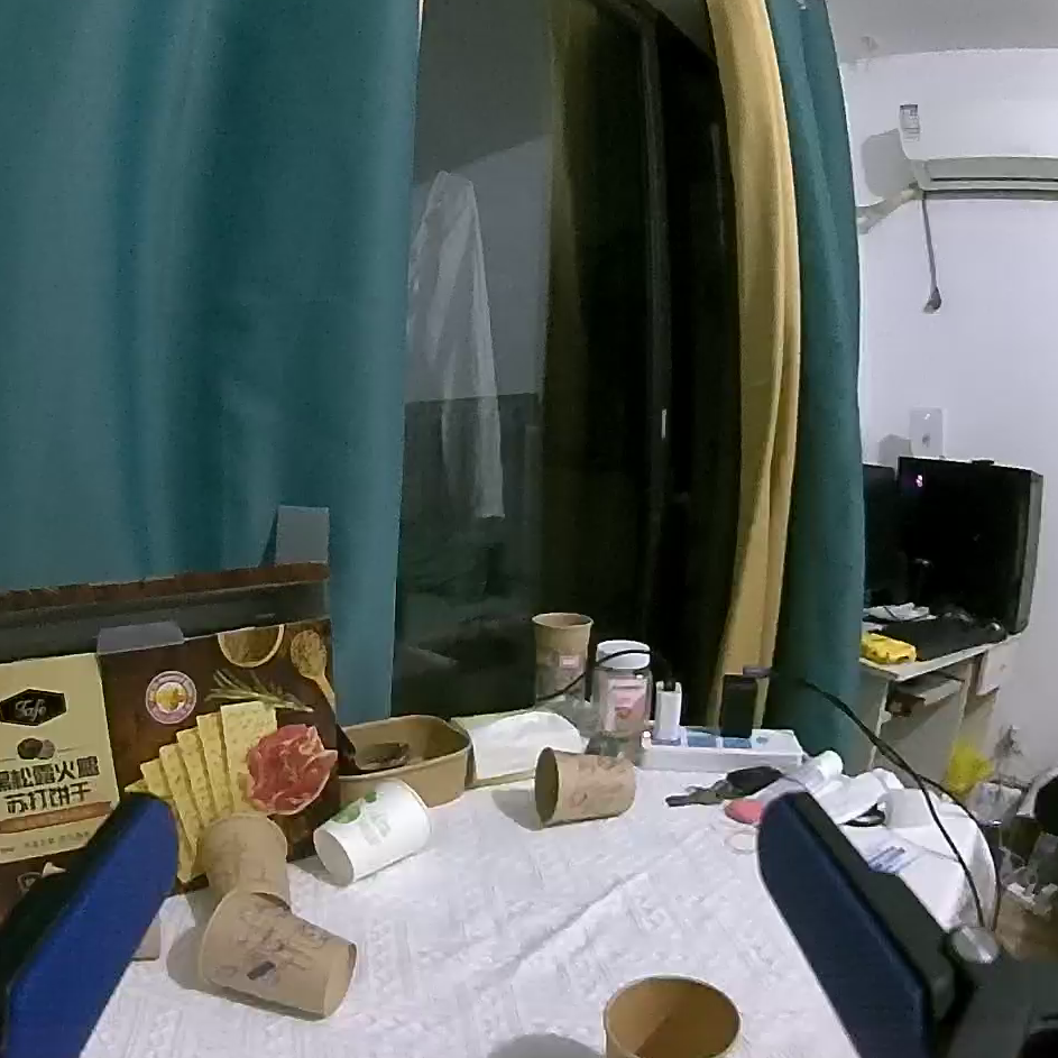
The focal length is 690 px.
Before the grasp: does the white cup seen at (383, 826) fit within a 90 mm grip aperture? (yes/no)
Yes.
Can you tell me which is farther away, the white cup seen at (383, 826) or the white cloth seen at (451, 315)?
white cloth
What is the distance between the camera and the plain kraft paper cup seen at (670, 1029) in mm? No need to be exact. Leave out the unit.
318
